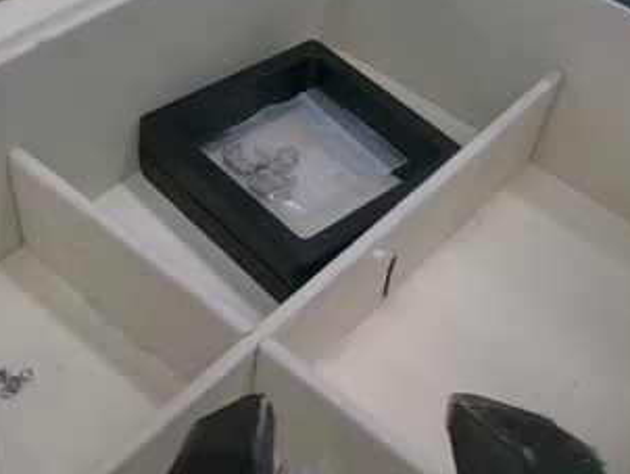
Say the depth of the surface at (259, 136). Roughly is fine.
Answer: 25 centimetres.
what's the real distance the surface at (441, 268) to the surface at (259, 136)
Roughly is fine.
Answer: 7 centimetres.
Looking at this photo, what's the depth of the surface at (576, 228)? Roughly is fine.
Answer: 25 centimetres.
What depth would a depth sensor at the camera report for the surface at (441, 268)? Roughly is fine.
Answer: 23 centimetres.
